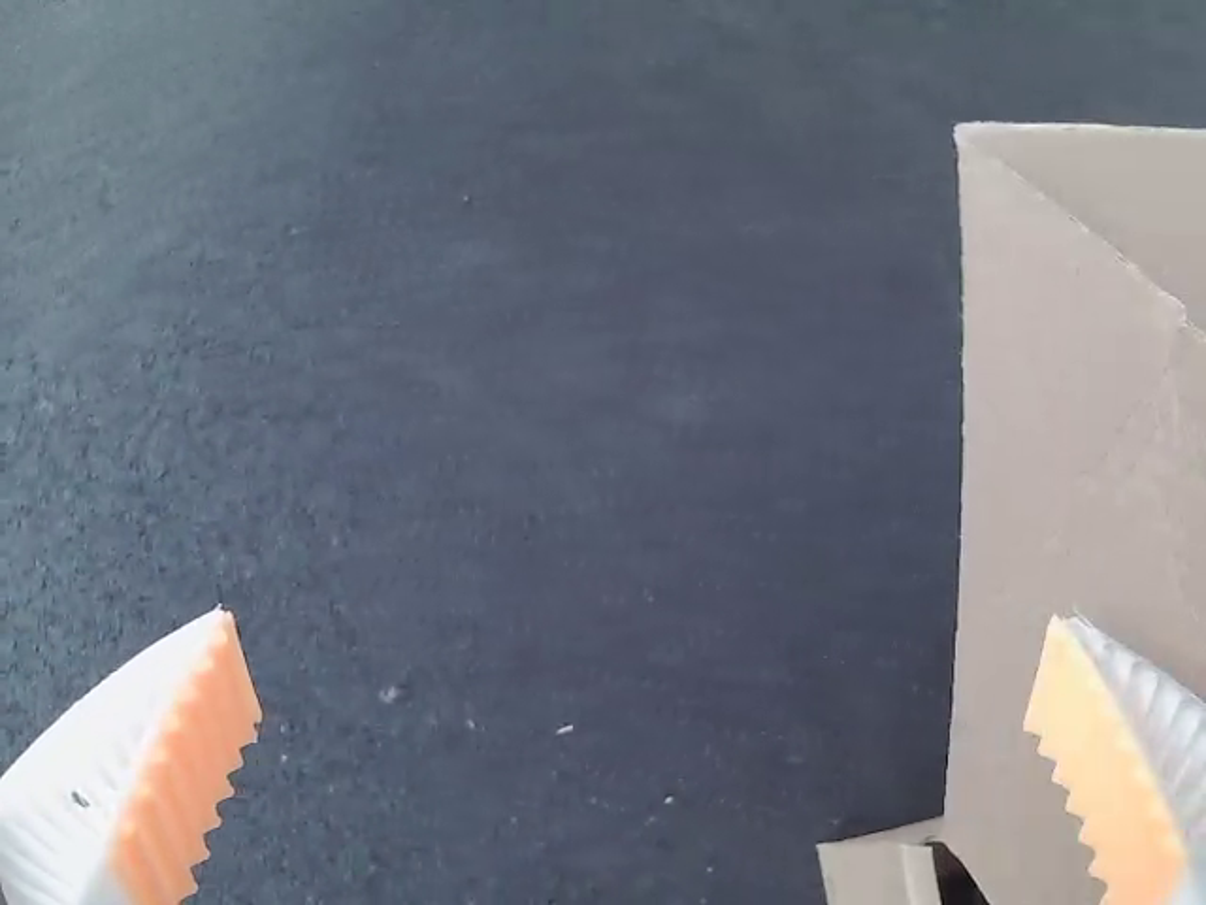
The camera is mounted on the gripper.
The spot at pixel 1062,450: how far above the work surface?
Its height is 14.8cm.
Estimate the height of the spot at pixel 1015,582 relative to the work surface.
Its height is 12.8cm.
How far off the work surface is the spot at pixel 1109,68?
It's 0.0cm up.
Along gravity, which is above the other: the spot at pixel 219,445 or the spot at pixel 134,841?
It's the spot at pixel 134,841.
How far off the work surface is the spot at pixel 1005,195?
It's 16.8cm up.
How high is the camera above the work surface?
The camera is at 27.5cm.
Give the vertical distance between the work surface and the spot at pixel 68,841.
Its height is 18.4cm.
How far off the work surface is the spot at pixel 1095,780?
It's 16.7cm up.
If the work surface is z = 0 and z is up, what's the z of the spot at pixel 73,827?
Its height is 18.3cm.
